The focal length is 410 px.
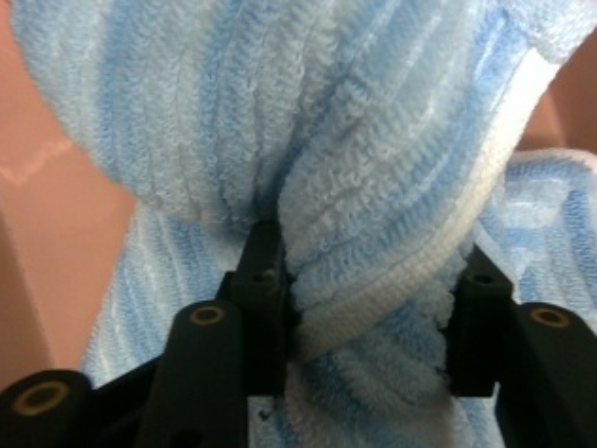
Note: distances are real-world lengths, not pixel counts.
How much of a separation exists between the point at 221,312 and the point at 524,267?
8.6 cm

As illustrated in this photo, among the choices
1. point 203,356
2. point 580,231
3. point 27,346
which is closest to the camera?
point 203,356

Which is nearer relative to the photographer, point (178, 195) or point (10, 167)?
point (178, 195)

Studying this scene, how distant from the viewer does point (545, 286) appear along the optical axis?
0.110 m

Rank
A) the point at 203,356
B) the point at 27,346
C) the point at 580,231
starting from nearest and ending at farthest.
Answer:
1. the point at 203,356
2. the point at 580,231
3. the point at 27,346

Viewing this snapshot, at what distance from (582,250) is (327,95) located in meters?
0.088

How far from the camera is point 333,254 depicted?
0.252 ft

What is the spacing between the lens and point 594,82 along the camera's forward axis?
0.425ft

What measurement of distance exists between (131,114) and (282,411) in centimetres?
6.7

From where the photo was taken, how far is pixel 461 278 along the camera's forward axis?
7.5 centimetres

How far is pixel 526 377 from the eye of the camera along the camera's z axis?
0.061 metres

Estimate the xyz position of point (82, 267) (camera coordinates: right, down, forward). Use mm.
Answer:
(-73, 15, 142)

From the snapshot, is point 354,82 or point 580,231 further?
point 580,231

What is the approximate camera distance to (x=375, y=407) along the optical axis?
7.7 centimetres

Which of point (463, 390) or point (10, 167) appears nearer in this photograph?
point (463, 390)

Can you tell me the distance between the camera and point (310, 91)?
0.249 ft

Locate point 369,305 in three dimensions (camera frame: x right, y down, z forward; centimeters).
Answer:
(1.3, 1.5, 7.5)

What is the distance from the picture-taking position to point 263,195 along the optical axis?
0.301 ft

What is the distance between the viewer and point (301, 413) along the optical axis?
8.0 cm

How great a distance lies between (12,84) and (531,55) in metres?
0.155

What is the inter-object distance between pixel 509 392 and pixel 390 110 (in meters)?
0.052

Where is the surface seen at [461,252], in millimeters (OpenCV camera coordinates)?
(32, 6, 79)

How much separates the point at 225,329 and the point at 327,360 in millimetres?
23
